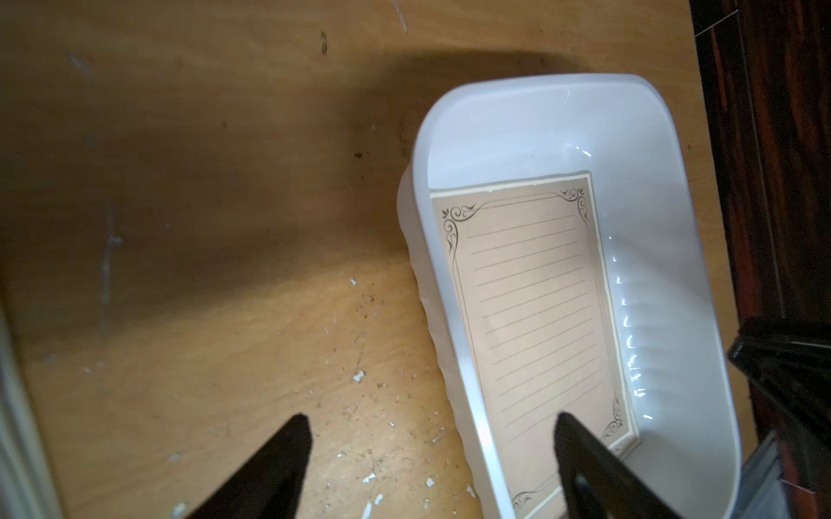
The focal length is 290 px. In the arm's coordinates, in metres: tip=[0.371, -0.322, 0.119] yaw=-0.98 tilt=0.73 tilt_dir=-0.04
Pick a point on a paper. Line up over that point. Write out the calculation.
Paper: pixel (535, 297)
Where the gripper would land: (351, 363)
Error right in the image ≈ 0.153 m
Error up in the image ≈ 0.037 m
Image right, in the arm's axes = (cos(yaw), sin(yaw)) = (cos(-0.98), sin(-0.98)) = (0.557, -0.830)
Image up, in the arm's axes = (-sin(yaw), cos(yaw)) = (0.830, 0.557)
Move = error right × image right + error up × image up = 0.153 × (0.557, -0.830) + 0.037 × (0.830, 0.557) = (0.116, -0.106) m
Goal = tip + move = (0.371, -0.322) + (0.116, -0.106) = (0.487, -0.428) m
Length of the move = √(0.116² + (-0.106)²) = 0.157 m
Lined up already (within 0.02 m)? 0.157 ≥ 0.02, so no
